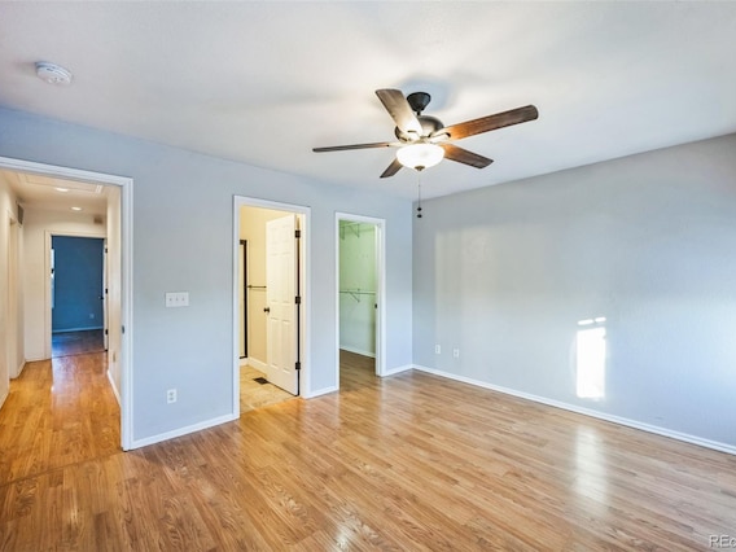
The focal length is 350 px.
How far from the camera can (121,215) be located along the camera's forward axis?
2.92 metres

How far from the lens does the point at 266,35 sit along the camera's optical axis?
1.64 meters

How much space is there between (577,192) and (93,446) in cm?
496

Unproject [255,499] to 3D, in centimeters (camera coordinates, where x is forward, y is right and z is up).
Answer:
(222, -70, -140)

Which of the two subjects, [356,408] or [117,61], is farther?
[356,408]

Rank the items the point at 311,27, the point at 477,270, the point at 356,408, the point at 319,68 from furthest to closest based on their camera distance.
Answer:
the point at 477,270 > the point at 356,408 > the point at 319,68 > the point at 311,27

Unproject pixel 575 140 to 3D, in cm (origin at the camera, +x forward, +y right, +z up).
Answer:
(283, 171, 111)

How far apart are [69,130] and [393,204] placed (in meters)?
3.44

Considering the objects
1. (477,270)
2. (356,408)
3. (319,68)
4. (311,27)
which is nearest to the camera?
(311,27)

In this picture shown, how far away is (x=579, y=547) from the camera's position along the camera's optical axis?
1.77 metres

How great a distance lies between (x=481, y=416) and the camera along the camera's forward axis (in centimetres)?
346

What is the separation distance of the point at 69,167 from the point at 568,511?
159 inches

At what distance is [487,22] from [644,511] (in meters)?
2.79

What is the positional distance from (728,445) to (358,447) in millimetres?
2934

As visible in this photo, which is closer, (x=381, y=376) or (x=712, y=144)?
(x=712, y=144)

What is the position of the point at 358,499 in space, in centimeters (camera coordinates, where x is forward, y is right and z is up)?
(220, -6, -139)

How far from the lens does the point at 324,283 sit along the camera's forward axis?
4174mm

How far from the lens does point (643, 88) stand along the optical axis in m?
2.06

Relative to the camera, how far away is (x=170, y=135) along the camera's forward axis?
281 cm

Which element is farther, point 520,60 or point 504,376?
point 504,376

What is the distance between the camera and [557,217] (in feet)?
12.1

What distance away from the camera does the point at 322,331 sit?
416 cm

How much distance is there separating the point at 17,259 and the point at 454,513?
251 inches
